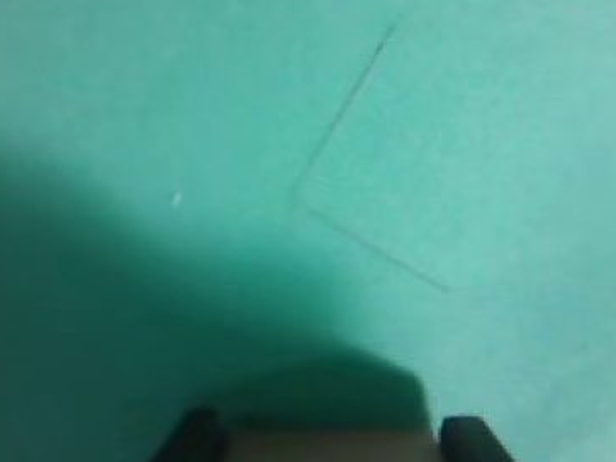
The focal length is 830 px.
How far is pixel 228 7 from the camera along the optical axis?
0.116 meters

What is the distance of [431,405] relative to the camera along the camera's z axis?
0.127m

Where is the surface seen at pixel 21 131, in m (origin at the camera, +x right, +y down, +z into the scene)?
(-0.040, -0.014, 0.119)

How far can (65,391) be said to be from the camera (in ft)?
0.411

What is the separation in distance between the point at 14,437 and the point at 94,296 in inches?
0.97

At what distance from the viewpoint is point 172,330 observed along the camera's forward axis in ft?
0.407

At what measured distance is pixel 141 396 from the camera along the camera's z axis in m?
0.126

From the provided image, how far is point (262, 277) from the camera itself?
123 millimetres

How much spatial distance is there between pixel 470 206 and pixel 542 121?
1.6 centimetres

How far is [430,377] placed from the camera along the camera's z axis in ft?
0.415

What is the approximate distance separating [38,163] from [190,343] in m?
0.034

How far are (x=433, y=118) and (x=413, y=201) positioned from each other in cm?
1.2

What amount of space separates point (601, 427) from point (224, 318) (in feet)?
0.199

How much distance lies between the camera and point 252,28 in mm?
117

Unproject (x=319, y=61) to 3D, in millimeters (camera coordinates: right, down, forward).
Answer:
(2, -24, 118)

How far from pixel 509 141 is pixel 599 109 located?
1.4 centimetres

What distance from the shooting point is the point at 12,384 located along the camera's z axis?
0.410ft

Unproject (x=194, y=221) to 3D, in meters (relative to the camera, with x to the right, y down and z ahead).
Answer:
(-0.016, -0.001, 0.121)
